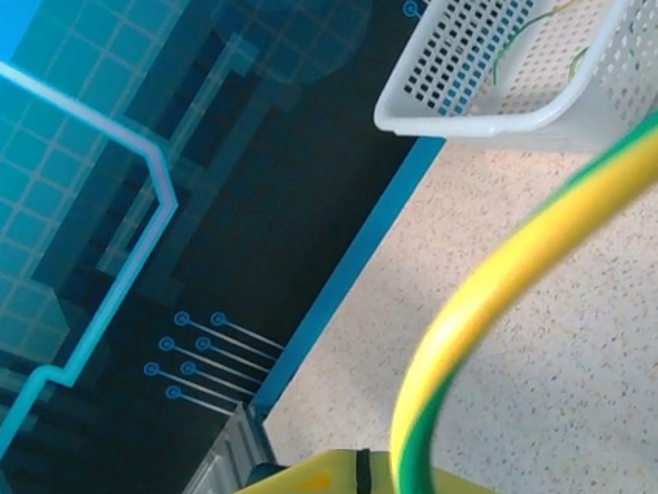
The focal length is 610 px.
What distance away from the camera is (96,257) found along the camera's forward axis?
67.5cm

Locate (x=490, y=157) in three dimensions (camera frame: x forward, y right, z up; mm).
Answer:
(589, 158, 88)

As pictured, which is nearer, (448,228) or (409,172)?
(448,228)

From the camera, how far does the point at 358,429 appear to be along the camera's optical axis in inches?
22.09

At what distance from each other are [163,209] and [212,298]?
12.2 centimetres

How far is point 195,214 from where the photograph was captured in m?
0.694

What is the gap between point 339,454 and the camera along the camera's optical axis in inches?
3.41

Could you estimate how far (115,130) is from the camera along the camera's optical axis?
640 millimetres

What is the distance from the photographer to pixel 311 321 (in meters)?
0.751

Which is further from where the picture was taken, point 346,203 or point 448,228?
point 346,203

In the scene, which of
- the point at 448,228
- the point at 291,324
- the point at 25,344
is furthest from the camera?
the point at 291,324

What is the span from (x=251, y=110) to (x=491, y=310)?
2.155 ft

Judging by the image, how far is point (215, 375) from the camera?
76.3cm

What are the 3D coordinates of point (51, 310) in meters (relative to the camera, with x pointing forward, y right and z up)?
(0.677, -0.305, -0.070)

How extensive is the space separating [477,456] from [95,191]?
1.536 feet

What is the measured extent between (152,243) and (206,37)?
0.758ft

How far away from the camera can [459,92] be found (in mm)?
612

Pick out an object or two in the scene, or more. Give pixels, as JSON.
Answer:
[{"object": "yellow-green cable", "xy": [479, 329]}]
